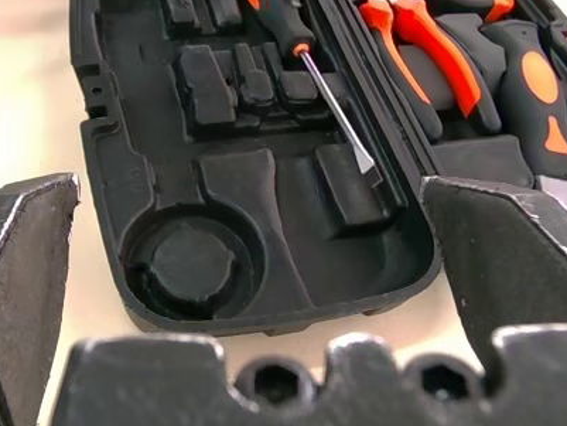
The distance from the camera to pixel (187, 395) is 1.9 inches.
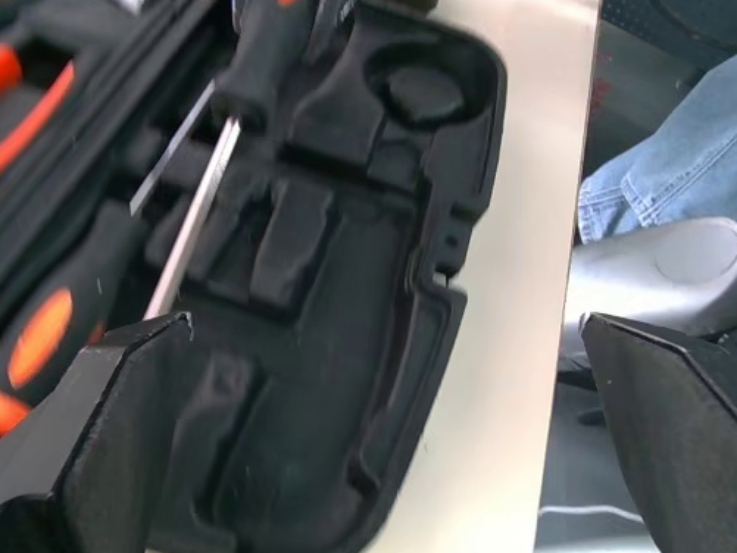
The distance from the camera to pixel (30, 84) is 9.3 inches.
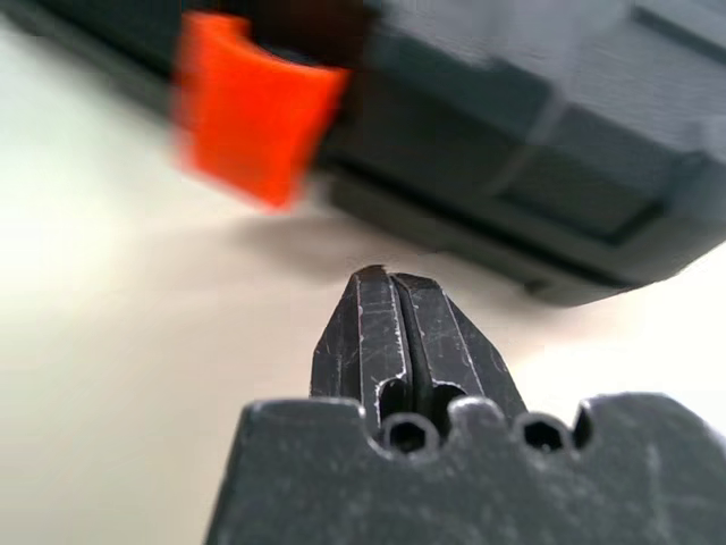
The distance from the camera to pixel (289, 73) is 3.4 inches.
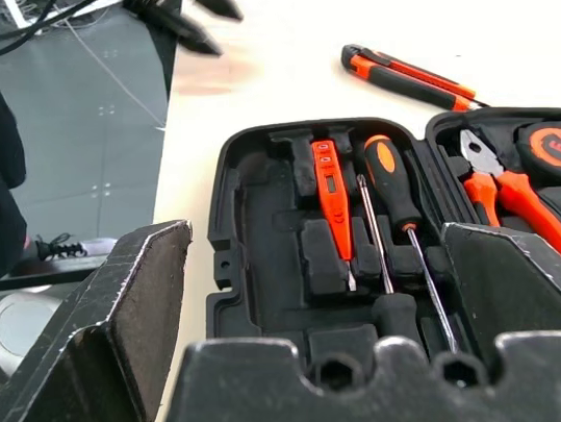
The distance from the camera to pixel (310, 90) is 15.3 inches.
